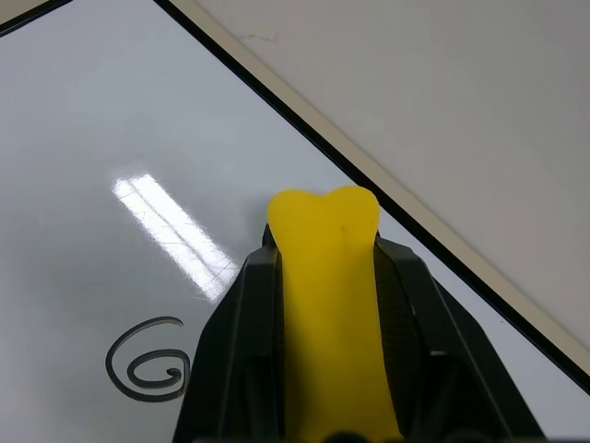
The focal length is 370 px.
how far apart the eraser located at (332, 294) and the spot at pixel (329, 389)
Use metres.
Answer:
0.022m
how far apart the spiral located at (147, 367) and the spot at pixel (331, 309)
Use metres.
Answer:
0.053m
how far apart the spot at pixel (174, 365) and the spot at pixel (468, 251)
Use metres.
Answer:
0.097m
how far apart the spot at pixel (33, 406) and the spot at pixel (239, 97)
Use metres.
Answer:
0.107m
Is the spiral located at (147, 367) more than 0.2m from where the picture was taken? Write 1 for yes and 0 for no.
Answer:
0
